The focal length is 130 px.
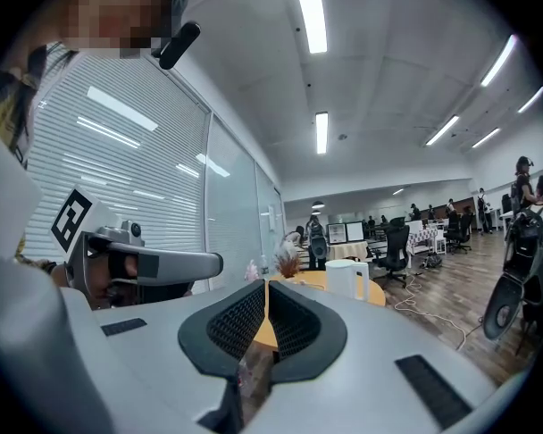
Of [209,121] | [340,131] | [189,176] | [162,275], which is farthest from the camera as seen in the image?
[340,131]

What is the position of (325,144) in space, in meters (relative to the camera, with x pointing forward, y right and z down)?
(2.436, 1.107, -1.474)

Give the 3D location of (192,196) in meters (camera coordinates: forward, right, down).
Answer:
(0.859, -0.557, -0.140)

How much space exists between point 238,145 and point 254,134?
913 millimetres

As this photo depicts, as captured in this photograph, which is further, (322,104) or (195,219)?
(322,104)

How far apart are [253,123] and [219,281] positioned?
8.775 ft

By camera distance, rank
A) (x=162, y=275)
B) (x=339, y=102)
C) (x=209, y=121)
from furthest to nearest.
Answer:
(x=339, y=102) > (x=209, y=121) > (x=162, y=275)

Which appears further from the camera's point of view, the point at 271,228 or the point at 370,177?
the point at 370,177

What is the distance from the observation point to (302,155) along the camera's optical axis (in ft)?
13.18

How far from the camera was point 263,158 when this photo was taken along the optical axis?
2674 mm

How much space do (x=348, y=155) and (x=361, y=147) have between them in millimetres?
545

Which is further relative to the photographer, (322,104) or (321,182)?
(321,182)

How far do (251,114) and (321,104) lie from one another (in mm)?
1539

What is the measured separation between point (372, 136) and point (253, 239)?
4430 millimetres

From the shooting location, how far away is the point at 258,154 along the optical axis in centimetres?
237.1

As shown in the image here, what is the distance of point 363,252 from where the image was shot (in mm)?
2511

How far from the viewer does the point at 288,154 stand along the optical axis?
3.85m

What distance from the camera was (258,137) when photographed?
2499mm

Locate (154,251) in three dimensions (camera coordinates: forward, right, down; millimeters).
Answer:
(95, -104, 31)

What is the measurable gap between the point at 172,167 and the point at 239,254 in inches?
39.37

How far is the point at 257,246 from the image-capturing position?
6.004 feet

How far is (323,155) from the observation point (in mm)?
3935

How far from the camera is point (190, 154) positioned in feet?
2.81
